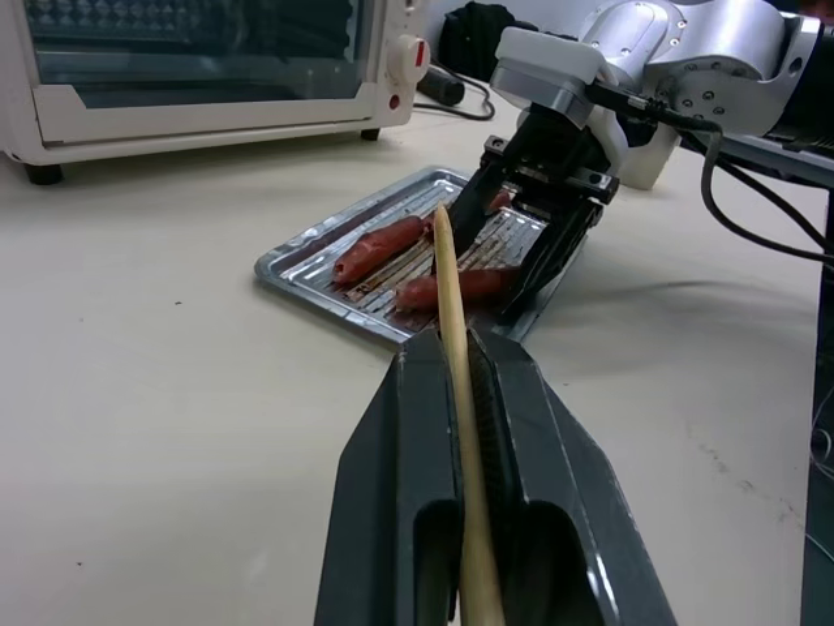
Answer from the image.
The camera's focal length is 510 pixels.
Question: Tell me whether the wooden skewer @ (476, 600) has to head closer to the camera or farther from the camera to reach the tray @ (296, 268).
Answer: farther

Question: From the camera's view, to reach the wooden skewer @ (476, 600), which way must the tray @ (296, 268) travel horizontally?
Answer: right

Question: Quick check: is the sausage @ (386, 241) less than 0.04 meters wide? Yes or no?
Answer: Yes

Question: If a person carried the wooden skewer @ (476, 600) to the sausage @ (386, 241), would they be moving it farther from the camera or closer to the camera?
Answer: farther

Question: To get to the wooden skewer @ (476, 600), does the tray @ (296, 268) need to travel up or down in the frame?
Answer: down

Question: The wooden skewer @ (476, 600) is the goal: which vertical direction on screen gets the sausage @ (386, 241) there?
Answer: down

